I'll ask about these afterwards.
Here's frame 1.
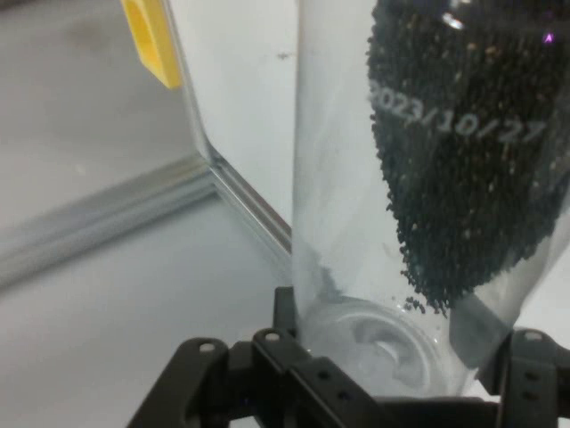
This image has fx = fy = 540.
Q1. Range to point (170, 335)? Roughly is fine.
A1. Approx. 74 centimetres

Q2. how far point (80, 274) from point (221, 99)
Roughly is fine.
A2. Approx. 37 centimetres

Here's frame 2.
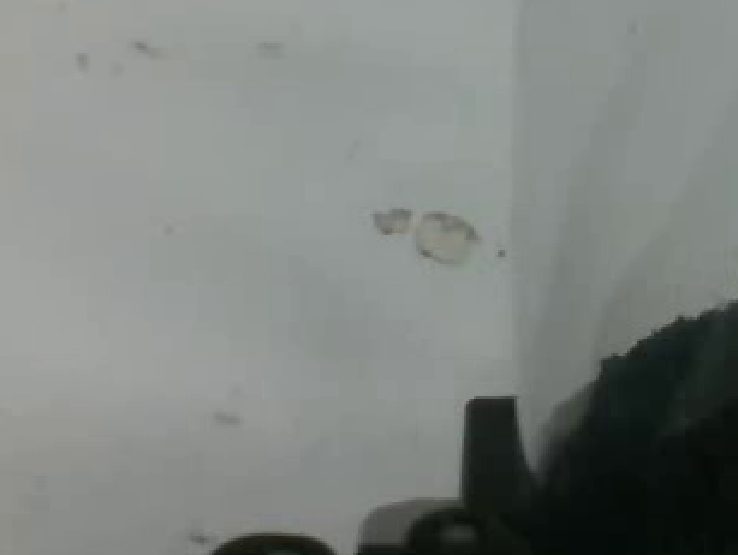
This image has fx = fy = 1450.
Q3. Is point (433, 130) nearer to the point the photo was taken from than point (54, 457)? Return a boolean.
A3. False

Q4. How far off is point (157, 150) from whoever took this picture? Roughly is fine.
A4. Approx. 30 centimetres

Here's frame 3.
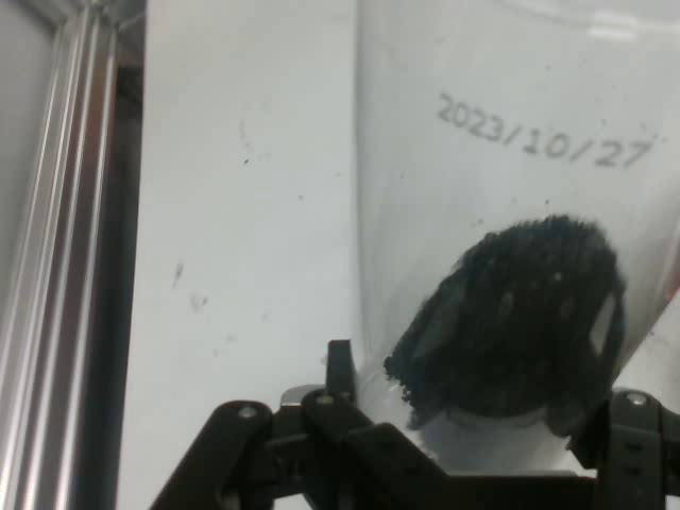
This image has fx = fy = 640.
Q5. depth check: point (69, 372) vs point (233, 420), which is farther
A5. Point (69, 372)

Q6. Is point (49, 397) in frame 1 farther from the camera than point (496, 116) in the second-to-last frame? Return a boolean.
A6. True

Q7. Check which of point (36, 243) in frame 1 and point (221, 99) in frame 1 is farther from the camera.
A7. Point (36, 243) in frame 1

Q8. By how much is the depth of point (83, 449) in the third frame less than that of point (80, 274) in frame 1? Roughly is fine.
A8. 30 centimetres

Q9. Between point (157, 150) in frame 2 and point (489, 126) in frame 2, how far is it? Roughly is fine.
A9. Approx. 7 centimetres

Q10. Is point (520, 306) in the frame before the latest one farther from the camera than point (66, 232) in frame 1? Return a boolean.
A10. False

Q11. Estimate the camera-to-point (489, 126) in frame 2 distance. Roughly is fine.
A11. Approx. 30 centimetres

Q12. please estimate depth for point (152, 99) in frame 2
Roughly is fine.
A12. Approx. 31 centimetres

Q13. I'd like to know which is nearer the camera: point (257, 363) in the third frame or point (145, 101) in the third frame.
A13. Point (257, 363) in the third frame

